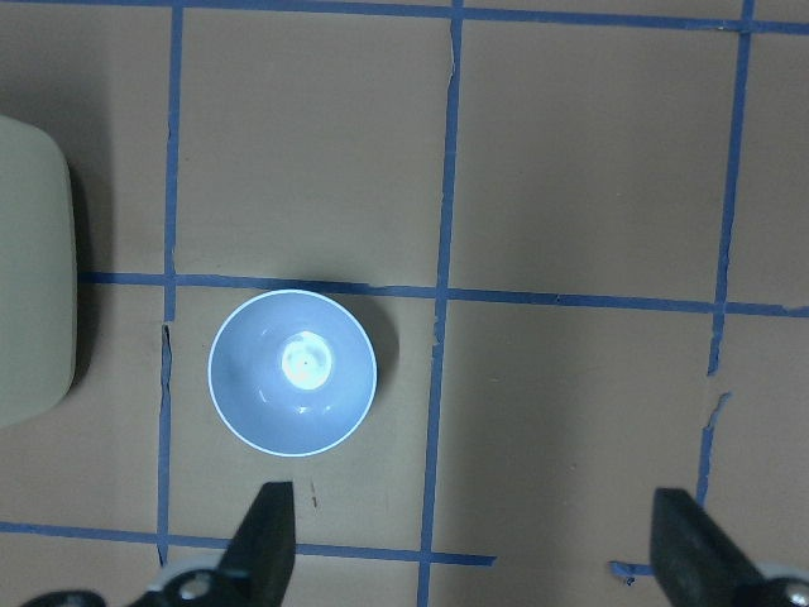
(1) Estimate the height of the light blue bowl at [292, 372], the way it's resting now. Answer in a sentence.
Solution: The light blue bowl at [292, 372] rises 4.4 centimeters from the table.
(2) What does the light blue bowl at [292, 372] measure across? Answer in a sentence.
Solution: The true width of the light blue bowl at [292, 372] is 13.7 centimeters.
